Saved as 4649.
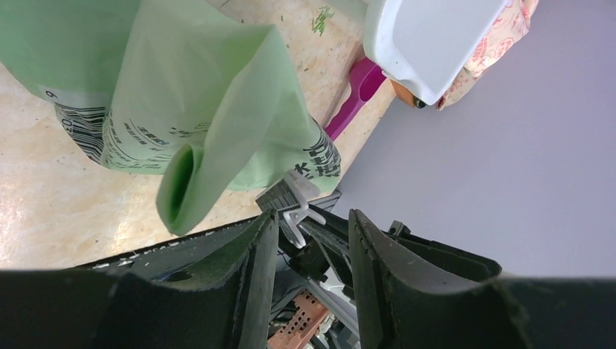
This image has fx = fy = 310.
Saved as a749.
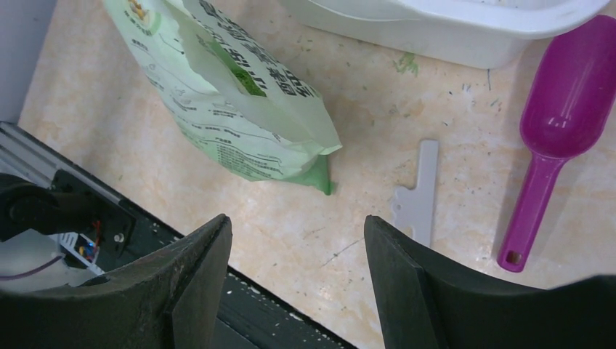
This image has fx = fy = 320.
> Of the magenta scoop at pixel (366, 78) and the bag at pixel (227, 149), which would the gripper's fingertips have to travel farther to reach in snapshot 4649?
magenta scoop
